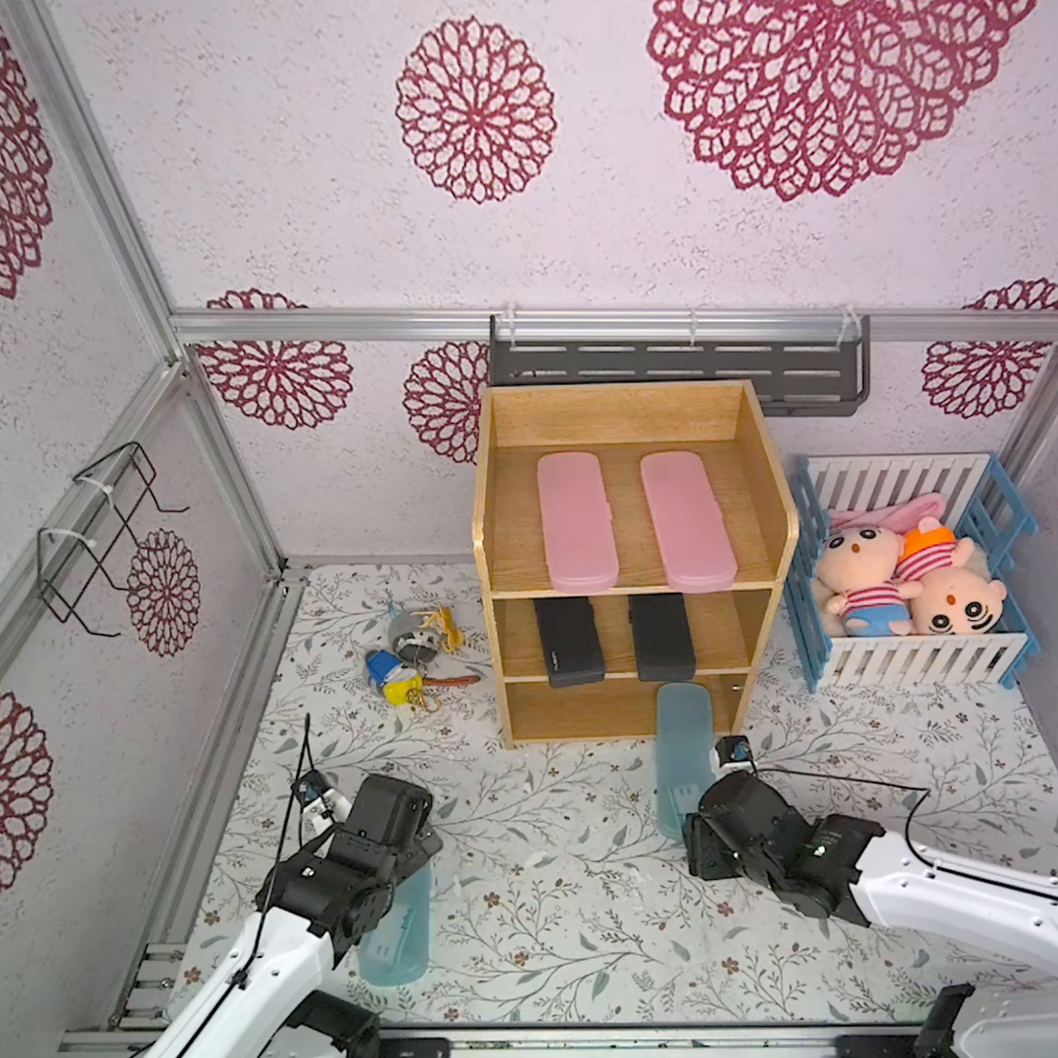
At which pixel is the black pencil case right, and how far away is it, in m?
(665, 614), 0.925 m
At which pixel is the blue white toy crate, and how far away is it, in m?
(987, 506), 1.154 m
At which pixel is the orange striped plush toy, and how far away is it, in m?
(948, 592), 1.010 m
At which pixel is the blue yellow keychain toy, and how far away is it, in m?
(402, 685), 1.028 m
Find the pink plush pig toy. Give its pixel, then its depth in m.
(858, 555), 1.035 m
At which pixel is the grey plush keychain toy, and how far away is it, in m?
(413, 645), 1.055 m
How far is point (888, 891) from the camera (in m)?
0.562
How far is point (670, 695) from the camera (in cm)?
101.8
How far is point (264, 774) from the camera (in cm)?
98.6
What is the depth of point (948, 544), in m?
1.044
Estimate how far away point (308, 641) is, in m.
1.137
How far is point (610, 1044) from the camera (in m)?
0.786
